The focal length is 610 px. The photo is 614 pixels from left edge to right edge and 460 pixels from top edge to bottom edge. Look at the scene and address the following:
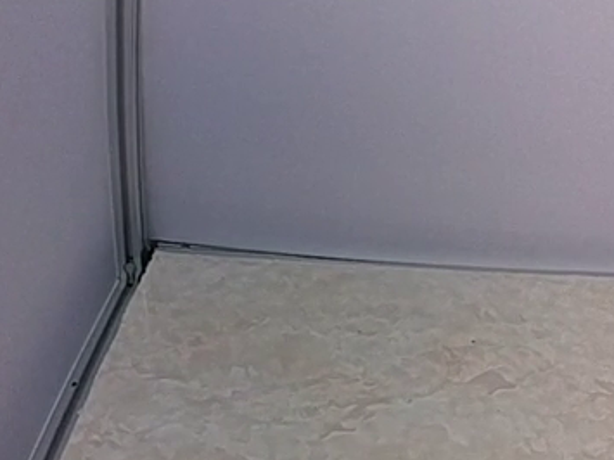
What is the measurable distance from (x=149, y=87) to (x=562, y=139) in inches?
17.79

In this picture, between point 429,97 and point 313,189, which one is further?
point 313,189

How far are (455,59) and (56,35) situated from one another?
38.6cm

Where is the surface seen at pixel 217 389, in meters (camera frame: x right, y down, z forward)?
(-0.072, 0.127, 0.472)

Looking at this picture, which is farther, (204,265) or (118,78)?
(204,265)

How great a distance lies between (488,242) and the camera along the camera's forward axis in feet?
2.260

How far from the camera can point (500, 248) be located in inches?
27.22

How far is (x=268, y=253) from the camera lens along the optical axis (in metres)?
0.695

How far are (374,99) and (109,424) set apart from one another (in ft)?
1.326

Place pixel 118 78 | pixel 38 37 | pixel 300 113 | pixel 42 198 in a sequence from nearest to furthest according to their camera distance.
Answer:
pixel 38 37 → pixel 42 198 → pixel 118 78 → pixel 300 113

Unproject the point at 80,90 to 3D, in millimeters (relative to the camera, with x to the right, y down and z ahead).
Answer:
(-204, -123, 513)

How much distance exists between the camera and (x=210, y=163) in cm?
65.6

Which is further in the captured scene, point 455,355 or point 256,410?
point 455,355

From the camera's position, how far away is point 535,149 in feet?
2.095

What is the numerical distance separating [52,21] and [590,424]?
1.771ft

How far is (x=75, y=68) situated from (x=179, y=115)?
0.500 feet

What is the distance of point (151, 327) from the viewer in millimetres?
537

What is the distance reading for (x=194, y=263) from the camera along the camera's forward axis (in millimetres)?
642

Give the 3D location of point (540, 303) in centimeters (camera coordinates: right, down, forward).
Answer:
(24.6, 7.8, 61.0)

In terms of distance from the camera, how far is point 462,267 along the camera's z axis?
69.3cm

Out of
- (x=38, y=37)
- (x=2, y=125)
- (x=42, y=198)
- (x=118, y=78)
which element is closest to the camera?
(x=2, y=125)

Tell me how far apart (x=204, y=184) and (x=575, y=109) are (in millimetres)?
416

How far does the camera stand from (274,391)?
1.559ft
